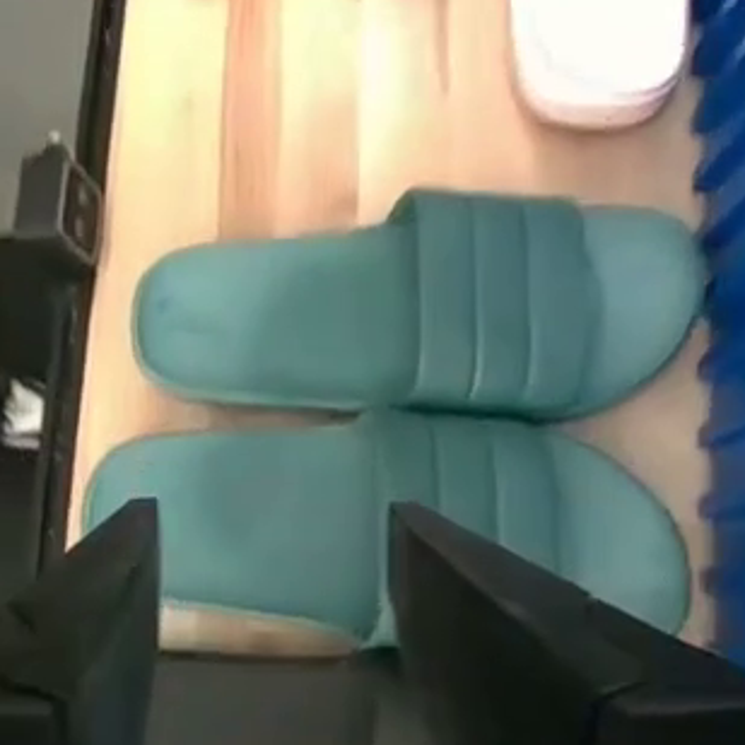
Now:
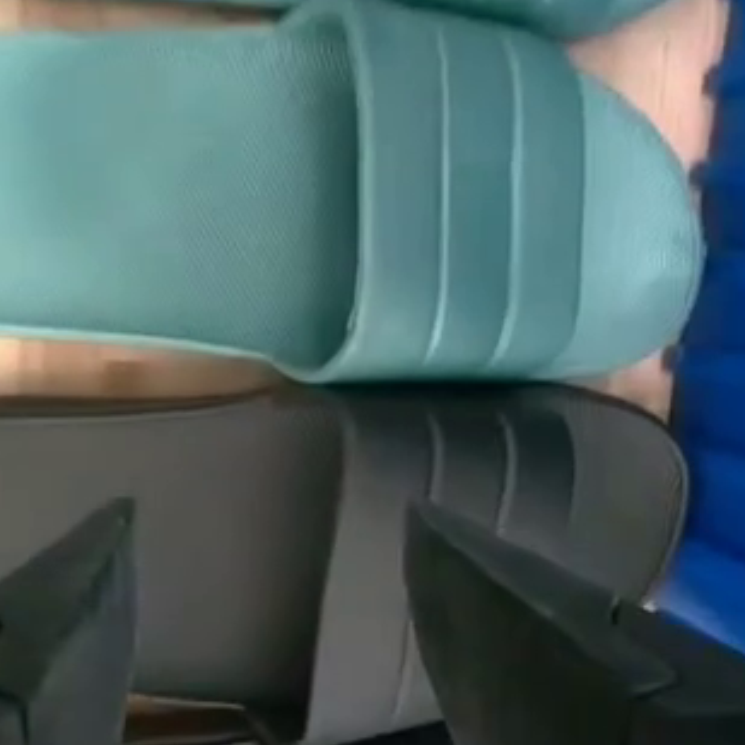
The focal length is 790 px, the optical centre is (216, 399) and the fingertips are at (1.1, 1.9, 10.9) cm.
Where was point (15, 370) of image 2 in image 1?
[193, 630]
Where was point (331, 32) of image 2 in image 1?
[379, 429]
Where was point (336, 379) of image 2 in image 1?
[382, 645]
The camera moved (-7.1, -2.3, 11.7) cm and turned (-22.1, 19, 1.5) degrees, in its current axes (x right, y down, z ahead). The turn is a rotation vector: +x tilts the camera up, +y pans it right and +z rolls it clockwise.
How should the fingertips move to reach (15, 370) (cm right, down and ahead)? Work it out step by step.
In image 1: (193, 630)
Lens distortion: small
With the camera's turn undone = (193, 630) rotated by (22.1, -19, -1.5) degrees = (-77, 325)
Parallax in x = -77 − 15 = -92 px
Pixels from centre = -77 − 216 = -293 px
Depth = (focal length × move right − pixels from centre × move ahead) / parallax = (790 × (-7.1) − (-293) × 11.7) / (-92) = (-5609 − (-3428.1)) / (-92) = -2180.9 / (-92) = 23.7 cm
Right of the camera = (x − centre x) × depth / focal length = (15 − 216) × 23.7 / 790 = -6.0 cm
Down from the camera = (y − centre y) × depth / focal length = (370 − 399) × 23.7 / 790 = -0.9 cm
From the fingertips = (right, down, depth) − fingertips = (-6.0, -0.9, 23.7) − (1.1, 1.9, 10.9) = (-7.1, -2.8, 12.8) cm
Between the fingers? no
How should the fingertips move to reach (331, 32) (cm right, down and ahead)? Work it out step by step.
In image 1: (379, 429)
Lens distortion: small
With the camera's turn undone = (379, 429) rotated by (22.1, -19, -1.5) degrees = (109, 110)
Parallax in x = 109 − 331 = -222 px
Pixels from centre = 109 − 216 = -107 px
Depth = (focal length × move right − pixels from centre × move ahead) / parallax = (790 × (-7.1) − (-107) × 11.7) / (-222) = (-5609 − (-1251.9)) / (-222) = -4357.1 / (-222) = 19.6 cm
Right of the camera = (x − centre x) × depth / focal length = (331 − 216) × 19.6 / 790 = 2.9 cm
Down from the camera = (y − centre y) × depth / focal length = (32 − 399) × 19.6 / 790 = -9.1 cm
From the fingertips = (right, down, depth) − fingertips = (2.9, -9.1, 19.6) − (1.1, 1.9, 10.9) = (1.8, -11.0, 8.7) cm
Between the fingers? no
